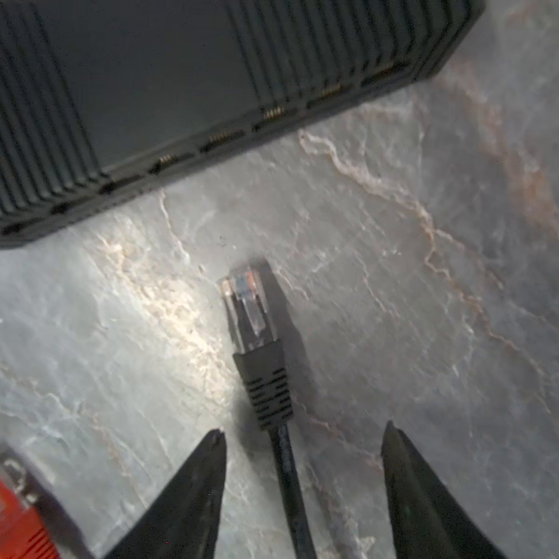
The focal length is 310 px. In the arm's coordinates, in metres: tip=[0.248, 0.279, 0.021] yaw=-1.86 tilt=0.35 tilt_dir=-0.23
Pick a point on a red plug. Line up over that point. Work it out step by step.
Red plug: at (2, 513)
Where the gripper would land: (300, 424)
Gap right in the image: about -0.098 m
Gap up in the image: about -0.025 m
Image right, in the arm's axes = (cos(yaw), sin(yaw)) = (cos(-1.86), sin(-1.86)) = (-0.285, -0.958)
Image up, in the arm's axes = (-sin(yaw), cos(yaw)) = (0.958, -0.285)
Move = gap right * image right + gap up * image up = -0.098 * (-0.285, -0.958) + (-0.025) * (0.958, -0.285) = (0.004, 0.101) m
Goal = tip + move = (0.248, 0.279) + (0.004, 0.101) = (0.252, 0.380) m
Length of the move = sqrt(0.004^2 + 0.101^2) = 0.101 m
Lined up to begin with (within 0.02 m)? 0.101 >= 0.02, so no
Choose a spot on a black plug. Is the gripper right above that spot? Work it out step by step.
Black plug: at (251, 315)
Where the gripper would land: (300, 424)
Gap right in the image: about -0.013 m
Gap up in the image: about 0.038 m
Image right, in the arm's axes = (cos(yaw), sin(yaw)) = (cos(-1.86), sin(-1.86)) = (-0.285, -0.958)
Image up, in the arm's axes = (-sin(yaw), cos(yaw)) = (0.958, -0.285)
Move = gap right * image right + gap up * image up = -0.013 * (-0.285, -0.958) + 0.038 * (0.958, -0.285) = (0.040, 0.002) m
Goal = tip + move = (0.248, 0.279) + (0.040, 0.002) = (0.288, 0.281) m
Length of the move = sqrt(0.040^2 + 0.002^2) = 0.040 m
Lined up (within 0.02 m)? 0.040 >= 0.02, so no
